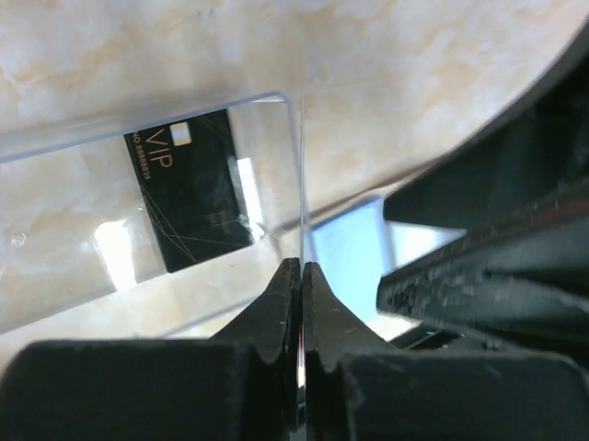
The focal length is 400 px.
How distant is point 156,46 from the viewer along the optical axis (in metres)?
0.200

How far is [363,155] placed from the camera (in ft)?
0.908

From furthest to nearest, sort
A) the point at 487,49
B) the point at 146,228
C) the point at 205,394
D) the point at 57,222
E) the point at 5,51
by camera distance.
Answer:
the point at 487,49 → the point at 146,228 → the point at 57,222 → the point at 5,51 → the point at 205,394

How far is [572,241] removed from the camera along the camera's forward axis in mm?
95

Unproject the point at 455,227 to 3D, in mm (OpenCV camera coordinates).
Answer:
(68, 3, 168)

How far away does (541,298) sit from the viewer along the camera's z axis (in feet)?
0.348

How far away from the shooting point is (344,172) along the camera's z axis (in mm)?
274

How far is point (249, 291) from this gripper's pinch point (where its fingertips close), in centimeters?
12.3

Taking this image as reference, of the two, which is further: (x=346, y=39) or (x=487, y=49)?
(x=487, y=49)

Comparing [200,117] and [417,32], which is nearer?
[200,117]

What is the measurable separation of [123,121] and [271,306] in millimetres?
150

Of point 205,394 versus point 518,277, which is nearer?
point 205,394

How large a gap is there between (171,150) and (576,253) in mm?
188

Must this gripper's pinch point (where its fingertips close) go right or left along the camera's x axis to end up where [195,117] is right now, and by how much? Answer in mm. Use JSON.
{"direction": "left", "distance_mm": 56}

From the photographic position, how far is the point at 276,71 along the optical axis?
231 millimetres

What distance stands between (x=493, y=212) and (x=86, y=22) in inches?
7.86

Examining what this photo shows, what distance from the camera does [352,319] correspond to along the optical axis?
0.089 meters

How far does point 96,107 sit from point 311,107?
4.76 inches

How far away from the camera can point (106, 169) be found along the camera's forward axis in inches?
8.06

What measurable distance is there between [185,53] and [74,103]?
6.0 cm

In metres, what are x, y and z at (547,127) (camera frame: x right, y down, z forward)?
(0.090, -0.033, 0.139)

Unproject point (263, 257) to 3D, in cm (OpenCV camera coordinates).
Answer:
(-2.0, 2.4, 26.2)

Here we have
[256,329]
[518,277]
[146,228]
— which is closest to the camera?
[256,329]

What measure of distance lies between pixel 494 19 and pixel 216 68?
0.727 feet

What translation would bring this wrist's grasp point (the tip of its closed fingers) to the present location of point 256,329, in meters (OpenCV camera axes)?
(-0.010, 0.003, -0.066)

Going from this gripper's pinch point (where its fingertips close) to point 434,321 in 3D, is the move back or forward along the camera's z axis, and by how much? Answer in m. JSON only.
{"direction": "back", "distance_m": 0.028}

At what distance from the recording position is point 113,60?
0.632ft
